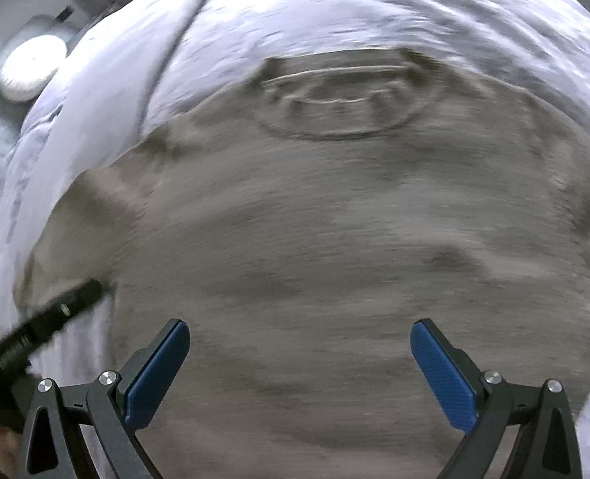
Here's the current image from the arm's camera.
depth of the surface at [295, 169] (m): 0.162
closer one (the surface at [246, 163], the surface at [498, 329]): surface at [498, 329]
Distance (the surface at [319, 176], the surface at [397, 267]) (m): 0.070
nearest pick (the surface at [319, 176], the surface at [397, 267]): surface at [397, 267]
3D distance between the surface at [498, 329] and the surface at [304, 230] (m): 0.129
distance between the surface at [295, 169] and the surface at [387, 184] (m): 0.058
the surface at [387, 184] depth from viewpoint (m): 0.142
